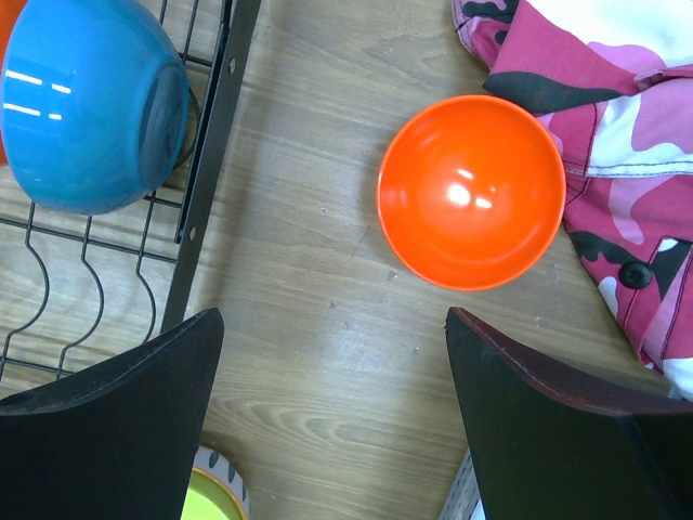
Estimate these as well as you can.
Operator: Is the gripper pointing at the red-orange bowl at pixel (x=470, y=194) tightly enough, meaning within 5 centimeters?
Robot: No.
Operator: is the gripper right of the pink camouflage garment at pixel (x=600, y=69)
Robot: No.
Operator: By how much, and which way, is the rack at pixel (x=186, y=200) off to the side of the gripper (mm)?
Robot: 83 millimeters to the left.
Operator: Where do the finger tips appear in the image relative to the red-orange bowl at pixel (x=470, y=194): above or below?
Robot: Below.
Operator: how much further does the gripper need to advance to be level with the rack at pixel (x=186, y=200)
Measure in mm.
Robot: 96 millimeters.
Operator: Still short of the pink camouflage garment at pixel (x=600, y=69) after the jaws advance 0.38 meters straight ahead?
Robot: No.
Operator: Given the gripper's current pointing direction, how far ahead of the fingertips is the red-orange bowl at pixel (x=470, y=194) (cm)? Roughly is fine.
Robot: 13 centimeters.
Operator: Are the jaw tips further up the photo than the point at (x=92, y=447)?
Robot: Yes.
